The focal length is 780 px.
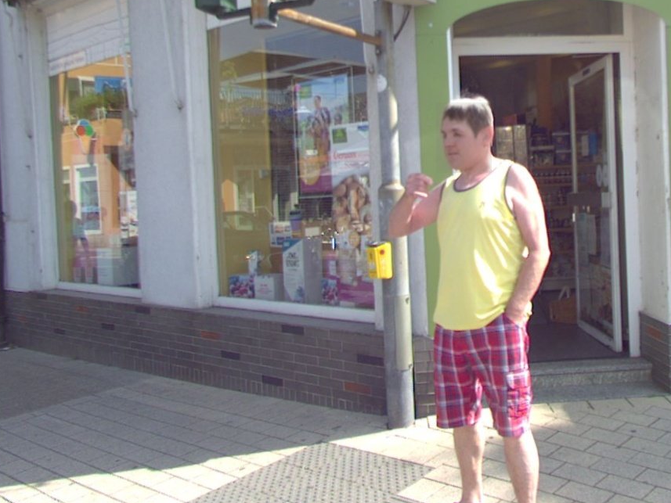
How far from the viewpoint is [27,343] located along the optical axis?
8.79 m

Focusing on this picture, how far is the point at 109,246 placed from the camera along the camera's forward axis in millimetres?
8641

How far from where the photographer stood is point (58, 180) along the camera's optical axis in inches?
341

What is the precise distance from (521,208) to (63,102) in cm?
691

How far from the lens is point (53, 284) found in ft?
28.4

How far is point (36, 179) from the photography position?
28.2 feet

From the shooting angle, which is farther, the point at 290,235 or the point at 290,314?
the point at 290,235

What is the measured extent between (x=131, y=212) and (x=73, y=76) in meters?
1.60

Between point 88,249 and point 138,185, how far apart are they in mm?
1961

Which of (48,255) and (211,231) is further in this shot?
(48,255)

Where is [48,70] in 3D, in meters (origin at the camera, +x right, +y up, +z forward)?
(-2.94, 1.84, 8.49)

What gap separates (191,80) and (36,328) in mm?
3599

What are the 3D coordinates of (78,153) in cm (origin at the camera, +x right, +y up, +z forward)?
(-265, 101, 855)

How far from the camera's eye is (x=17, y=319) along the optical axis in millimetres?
8992

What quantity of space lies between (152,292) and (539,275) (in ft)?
15.3

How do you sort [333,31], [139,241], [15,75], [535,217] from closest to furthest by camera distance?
[535,217] < [333,31] < [139,241] < [15,75]

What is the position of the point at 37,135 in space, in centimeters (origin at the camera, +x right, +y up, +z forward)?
(-305, 118, 854)

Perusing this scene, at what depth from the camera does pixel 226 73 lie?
6501 millimetres

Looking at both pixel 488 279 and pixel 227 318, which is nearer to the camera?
pixel 488 279

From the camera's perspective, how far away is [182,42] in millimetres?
6333

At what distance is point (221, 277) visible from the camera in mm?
6528

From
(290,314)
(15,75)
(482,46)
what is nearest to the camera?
(482,46)

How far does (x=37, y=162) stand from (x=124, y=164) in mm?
1069
